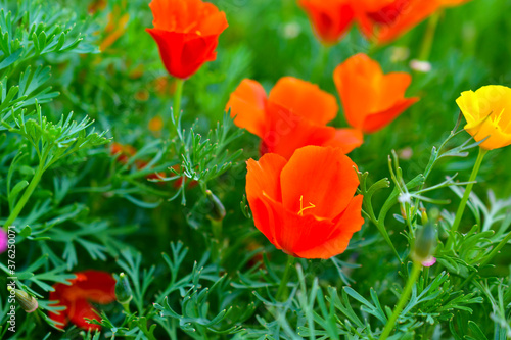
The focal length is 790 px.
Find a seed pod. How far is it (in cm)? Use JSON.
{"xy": [215, 206], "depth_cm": 37.3}
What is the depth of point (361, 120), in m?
0.427
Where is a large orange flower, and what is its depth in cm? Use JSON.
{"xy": [289, 116], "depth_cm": 37.7}
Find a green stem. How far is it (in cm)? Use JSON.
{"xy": [466, 196], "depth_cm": 34.4}
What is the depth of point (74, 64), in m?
0.461
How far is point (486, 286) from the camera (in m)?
0.355
